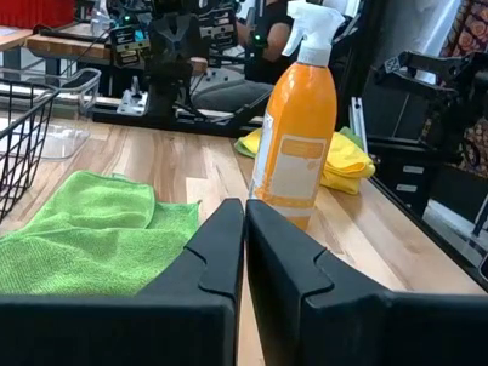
claw alignment to the green towel at pixel (105, 236) ... 11.1 cm left; 14.6 cm down
the green towel at pixel (105, 236) z distance from camera ... 36.8 cm
